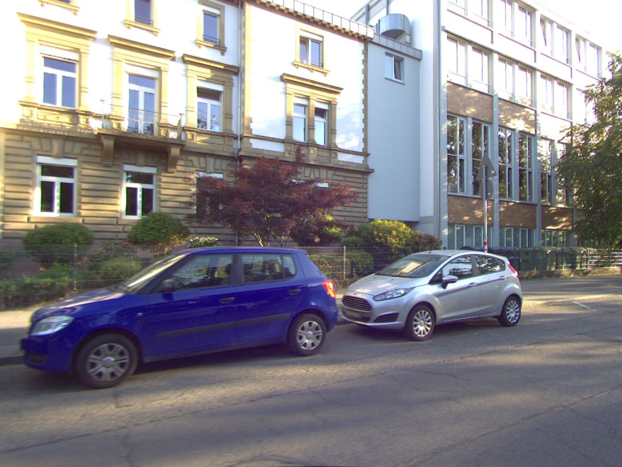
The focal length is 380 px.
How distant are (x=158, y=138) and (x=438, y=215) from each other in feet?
47.2

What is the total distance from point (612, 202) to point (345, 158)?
16039 mm

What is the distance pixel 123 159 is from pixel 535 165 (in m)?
24.8

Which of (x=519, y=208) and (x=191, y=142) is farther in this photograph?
(x=519, y=208)

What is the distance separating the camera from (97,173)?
14.6 metres

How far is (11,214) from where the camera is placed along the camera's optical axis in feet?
43.9

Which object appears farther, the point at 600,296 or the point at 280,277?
the point at 600,296

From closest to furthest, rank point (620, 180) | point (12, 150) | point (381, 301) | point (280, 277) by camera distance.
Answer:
point (280, 277), point (381, 301), point (12, 150), point (620, 180)

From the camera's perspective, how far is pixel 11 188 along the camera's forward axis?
13412 mm

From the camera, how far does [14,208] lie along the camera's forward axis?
1340 centimetres

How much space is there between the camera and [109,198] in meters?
14.8

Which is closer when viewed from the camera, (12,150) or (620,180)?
(12,150)

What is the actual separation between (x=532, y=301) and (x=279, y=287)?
8628mm

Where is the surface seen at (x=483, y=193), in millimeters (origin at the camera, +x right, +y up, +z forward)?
(4975, 1118, 10894)

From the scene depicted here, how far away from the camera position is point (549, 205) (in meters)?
26.3

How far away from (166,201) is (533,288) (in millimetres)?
14297

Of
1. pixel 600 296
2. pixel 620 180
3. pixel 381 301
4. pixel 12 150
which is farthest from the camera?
pixel 620 180

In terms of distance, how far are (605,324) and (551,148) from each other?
23895mm

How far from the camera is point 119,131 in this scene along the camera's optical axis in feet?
46.0

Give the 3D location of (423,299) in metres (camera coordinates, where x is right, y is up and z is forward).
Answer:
(1.92, -1.08, 6.49)

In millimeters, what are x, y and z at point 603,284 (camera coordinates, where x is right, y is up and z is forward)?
(11360, -1899, 14499)

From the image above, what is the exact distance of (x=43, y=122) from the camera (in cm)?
1382

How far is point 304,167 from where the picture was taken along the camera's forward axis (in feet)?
60.3
